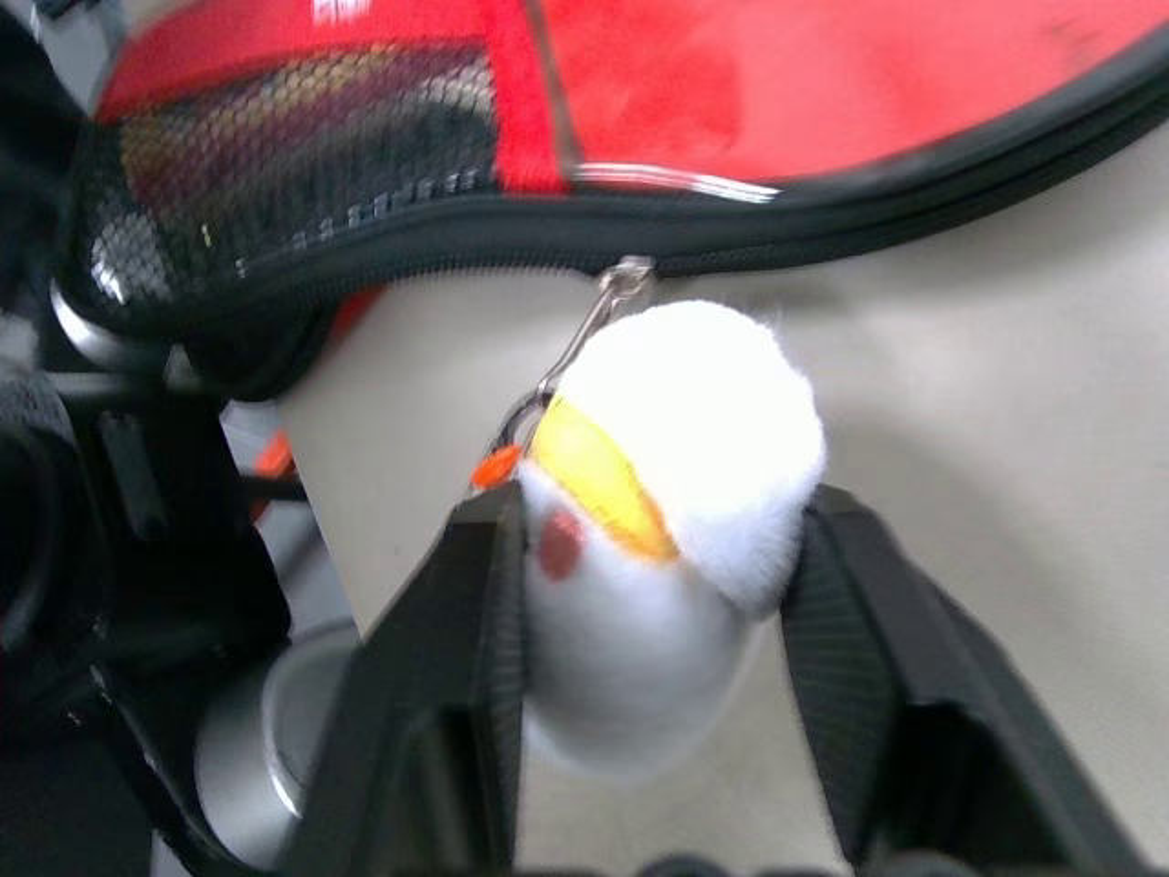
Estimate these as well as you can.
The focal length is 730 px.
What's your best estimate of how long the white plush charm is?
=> Approx. 60 millimetres
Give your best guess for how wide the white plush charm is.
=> Approx. 33 millimetres
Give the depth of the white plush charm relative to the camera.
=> Approx. 78 millimetres
